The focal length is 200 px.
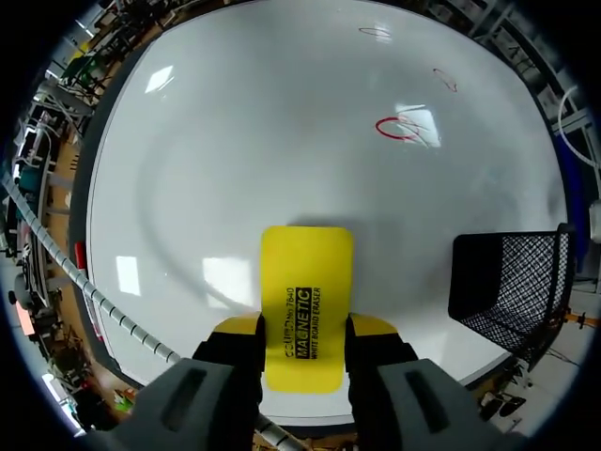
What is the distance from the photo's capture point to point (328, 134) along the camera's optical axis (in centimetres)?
13.3

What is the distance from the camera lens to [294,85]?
13.6cm

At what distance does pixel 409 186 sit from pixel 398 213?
24mm

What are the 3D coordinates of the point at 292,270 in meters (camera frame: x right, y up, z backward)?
(-0.006, -0.019, -0.094)

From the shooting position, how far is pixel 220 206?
0.13 meters

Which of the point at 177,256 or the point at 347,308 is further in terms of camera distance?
the point at 177,256

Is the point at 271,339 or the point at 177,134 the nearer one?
the point at 271,339

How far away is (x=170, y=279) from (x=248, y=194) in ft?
0.32

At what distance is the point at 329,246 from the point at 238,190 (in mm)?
78

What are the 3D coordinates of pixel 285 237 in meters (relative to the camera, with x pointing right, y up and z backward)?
(-0.009, -0.003, -0.096)

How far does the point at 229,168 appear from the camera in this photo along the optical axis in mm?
134

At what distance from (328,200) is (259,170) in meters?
0.05

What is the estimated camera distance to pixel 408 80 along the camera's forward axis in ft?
0.44

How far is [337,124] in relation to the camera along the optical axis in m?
0.13

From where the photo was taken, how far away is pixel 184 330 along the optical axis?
0.13m

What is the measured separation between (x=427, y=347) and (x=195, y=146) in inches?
10.24

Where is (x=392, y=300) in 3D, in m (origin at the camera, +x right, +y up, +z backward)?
(0.063, -0.051, -0.127)

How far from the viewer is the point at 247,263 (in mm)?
131

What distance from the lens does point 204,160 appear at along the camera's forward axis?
135mm

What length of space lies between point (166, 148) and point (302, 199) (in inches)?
5.34

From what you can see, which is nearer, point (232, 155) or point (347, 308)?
point (347, 308)
